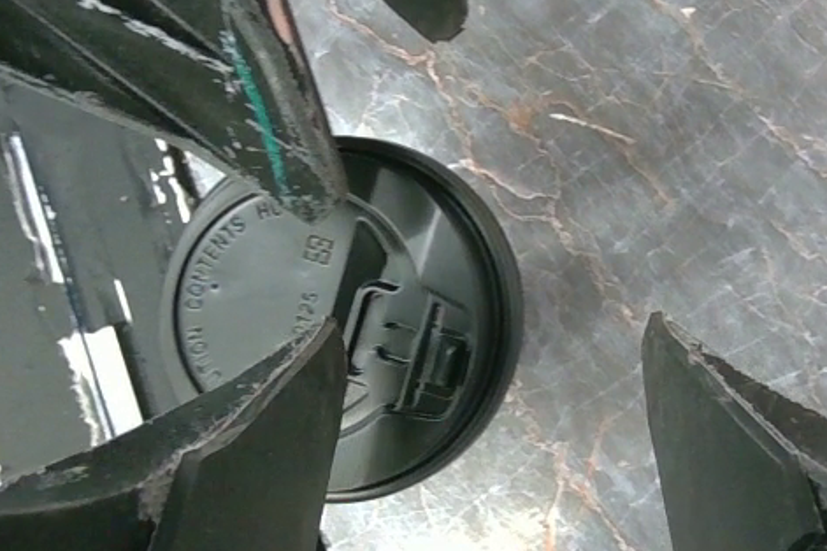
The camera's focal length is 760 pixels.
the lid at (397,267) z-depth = 0.17 m.
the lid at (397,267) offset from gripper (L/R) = Left: 0.02 m.
